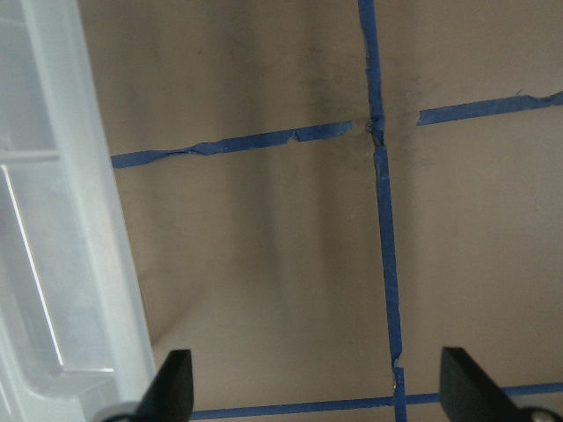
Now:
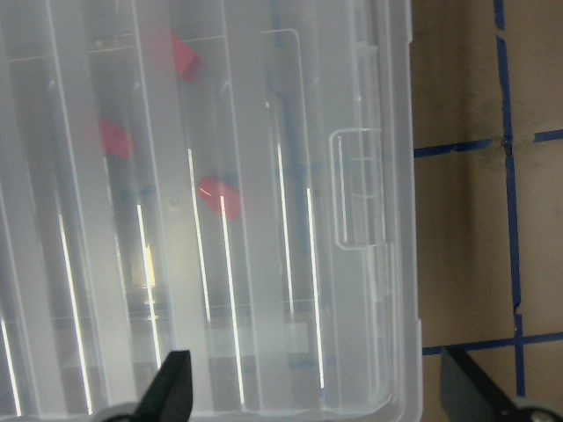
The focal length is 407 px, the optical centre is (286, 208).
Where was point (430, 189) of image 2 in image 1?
[262, 198]
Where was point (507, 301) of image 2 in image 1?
[382, 352]
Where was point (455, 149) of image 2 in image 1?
[294, 138]
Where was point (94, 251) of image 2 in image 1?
out of view
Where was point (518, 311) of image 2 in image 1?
[398, 364]
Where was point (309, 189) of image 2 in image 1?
out of view
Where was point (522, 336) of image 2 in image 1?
[404, 394]
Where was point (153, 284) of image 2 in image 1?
out of view
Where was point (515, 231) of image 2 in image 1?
[392, 258]
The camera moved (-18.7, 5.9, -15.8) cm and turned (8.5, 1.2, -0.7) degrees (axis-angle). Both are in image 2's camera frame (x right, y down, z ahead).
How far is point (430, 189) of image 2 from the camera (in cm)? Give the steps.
In image 1: (262, 198)
Lens distortion: small
Corrected for the turn = (262, 198) rotated by (-8.5, -1.2, 0.7) degrees = (253, 258)
Parallax in x = 253 - 430 = -177 px
Pixels from centre = 253 - 286 = -33 px
Depth = (focal length * move right - pixels from centre * move ahead) / parallax = (407 * (-18.7) - (-33) * (-15.8)) / (-177) = (-7610.9 - 521.4) / (-177) = -8132.3 / (-177) = 45.9 cm
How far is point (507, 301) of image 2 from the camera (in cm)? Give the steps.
In image 1: (382, 352)
Lens distortion: small
Corrected for the turn = (382, 352) rotated by (-8.5, -1.2, 0.7) degrees = (377, 425)
Parallax in x = 377 - 507 = -130 px
Pixels from centre = 377 - 286 = 91 px
Depth = (focal length * move right - pixels from centre * move ahead) / parallax = (407 * (-18.7) - 91 * (-15.8)) / (-130) = (-7610.9 - (-1437.8)) / (-130) = -6173.1 / (-130) = 47.5 cm
